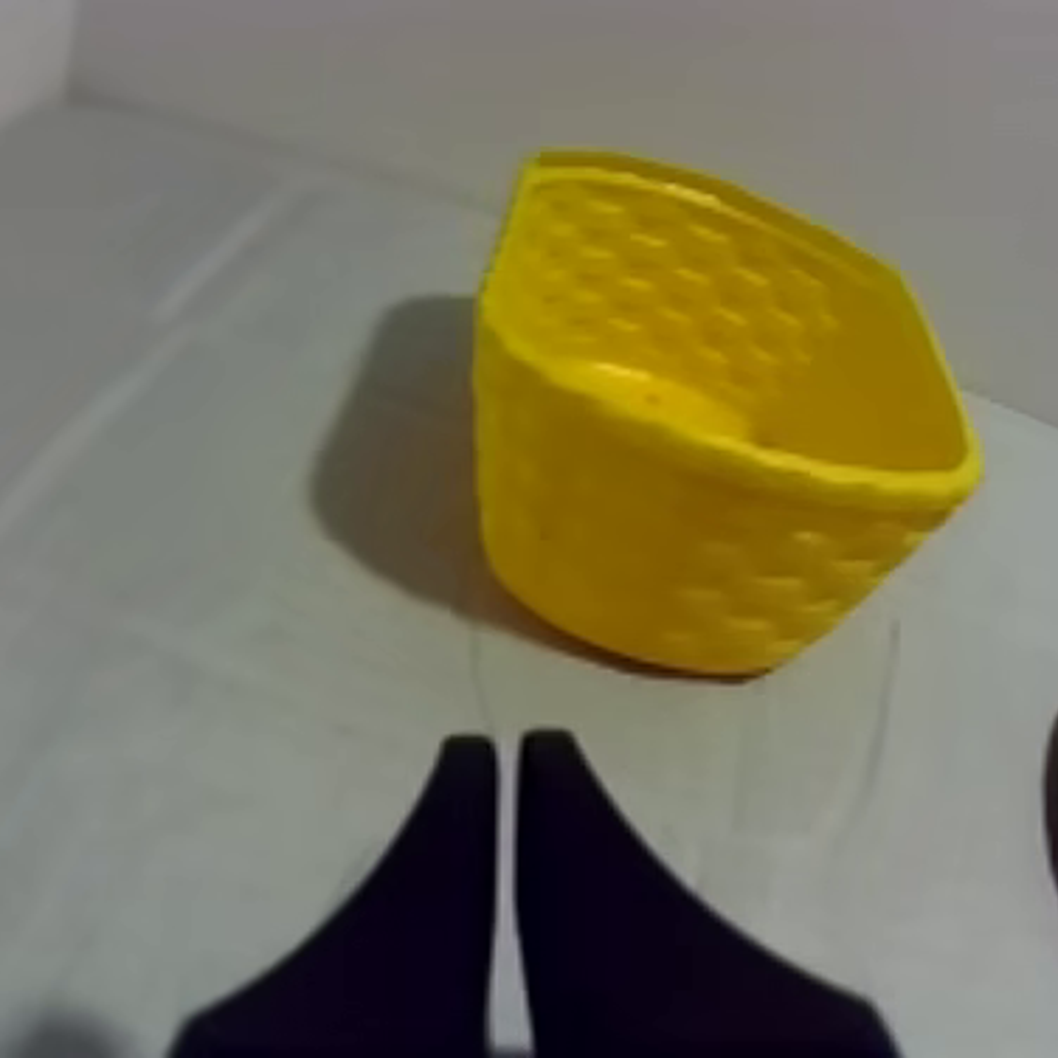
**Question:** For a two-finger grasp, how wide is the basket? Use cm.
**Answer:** 16.9

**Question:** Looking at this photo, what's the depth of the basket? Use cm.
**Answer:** 32.7

